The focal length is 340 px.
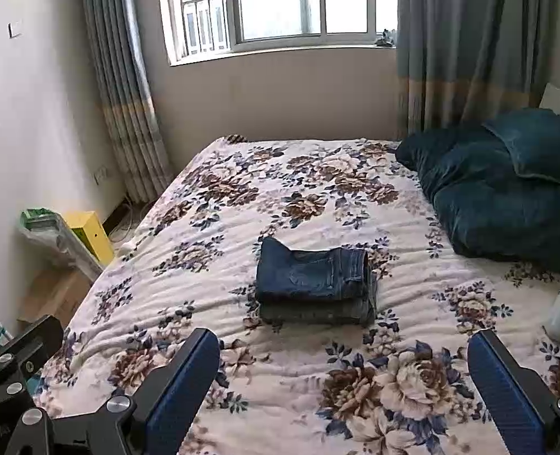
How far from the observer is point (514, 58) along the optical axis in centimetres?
133.7

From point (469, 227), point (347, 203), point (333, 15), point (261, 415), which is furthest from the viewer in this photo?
point (333, 15)

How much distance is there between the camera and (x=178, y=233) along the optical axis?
130.4 cm

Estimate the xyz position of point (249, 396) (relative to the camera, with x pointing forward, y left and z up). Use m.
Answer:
(0.738, 0.086, -0.394)

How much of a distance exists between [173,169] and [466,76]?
2.033 metres

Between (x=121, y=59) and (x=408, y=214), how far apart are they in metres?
1.925

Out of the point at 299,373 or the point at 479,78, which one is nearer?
the point at 299,373

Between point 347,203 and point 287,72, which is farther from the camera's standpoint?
point 287,72

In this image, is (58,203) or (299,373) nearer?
(299,373)

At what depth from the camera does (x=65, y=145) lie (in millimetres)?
1813

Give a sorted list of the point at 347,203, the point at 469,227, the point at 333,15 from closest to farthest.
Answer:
the point at 469,227
the point at 347,203
the point at 333,15

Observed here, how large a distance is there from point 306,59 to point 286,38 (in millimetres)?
232

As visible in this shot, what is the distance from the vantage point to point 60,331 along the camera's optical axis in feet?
0.481

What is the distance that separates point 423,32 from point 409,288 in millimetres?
1326

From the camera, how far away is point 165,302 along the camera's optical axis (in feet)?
3.329

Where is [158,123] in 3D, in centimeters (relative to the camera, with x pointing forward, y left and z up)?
(222.3, 87.3, 72.2)

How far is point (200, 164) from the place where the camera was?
1.780m

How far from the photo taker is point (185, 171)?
1790 millimetres

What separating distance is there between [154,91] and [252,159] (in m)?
0.991

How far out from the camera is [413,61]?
1.536 m

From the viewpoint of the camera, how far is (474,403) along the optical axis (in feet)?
2.014

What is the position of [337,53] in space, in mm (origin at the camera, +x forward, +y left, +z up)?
(1700, -282, 969)

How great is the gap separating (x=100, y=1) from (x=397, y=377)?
8.028ft
